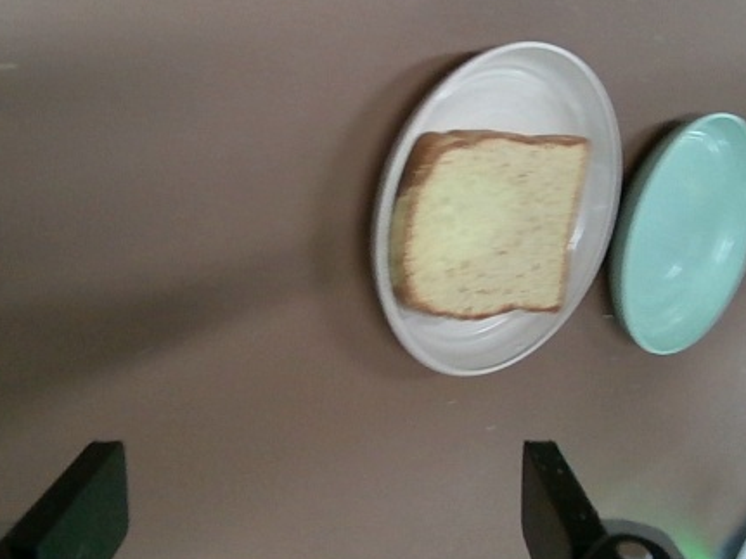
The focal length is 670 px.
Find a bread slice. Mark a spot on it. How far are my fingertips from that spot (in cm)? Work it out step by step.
Where the fingertips would meet: at (326, 454), depth ~ 16.4 cm
Bread slice: at (488, 198), depth ~ 36.7 cm
Forward = object depth - fingertip depth = 36.7 - 16.4 = 20.3 cm
Right of the fingertips ~ 7.6 cm
Down from the fingertips ~ -6.4 cm
Distance = sqrt(forward**2 + right**2 + down**2) = sqrt(20.3**2 + 7.6**2 + (-6.4)**2) = 22.6 cm
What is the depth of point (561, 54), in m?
0.39
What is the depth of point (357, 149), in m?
0.34
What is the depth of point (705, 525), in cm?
75.2
